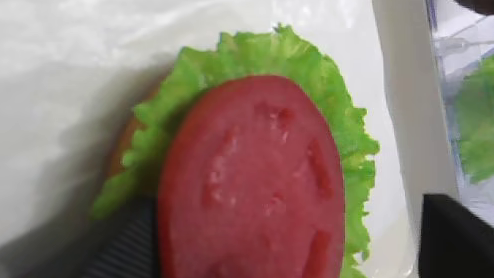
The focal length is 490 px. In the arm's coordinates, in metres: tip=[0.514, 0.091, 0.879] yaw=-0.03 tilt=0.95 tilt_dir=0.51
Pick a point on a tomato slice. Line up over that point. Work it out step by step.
Tomato slice: at (251, 214)
Where the gripper would land: (231, 222)
Offset right in the image ≈ 0.008 m
Offset up in the image ≈ 0.001 m
Image right, in the arm's axes = (cos(yaw), sin(yaw)) = (cos(-0.03), sin(-0.03)) = (1.000, -0.030)
Image up, in the arm's axes = (-sin(yaw), cos(yaw)) = (0.030, 1.000)
Move = offset right · image right + offset up · image up = 0.008 · (1.000, -0.030) + 0.001 · (0.030, 1.000) = (0.008, 0.001) m
New position = tip + move = (0.514, 0.091) + (0.008, 0.001) = (0.522, 0.092) m
Length of the move = √(0.008² + 0.001²) = 0.008 m
Lined up already (within 0.02 m)? 0.008 < 0.02, so yes
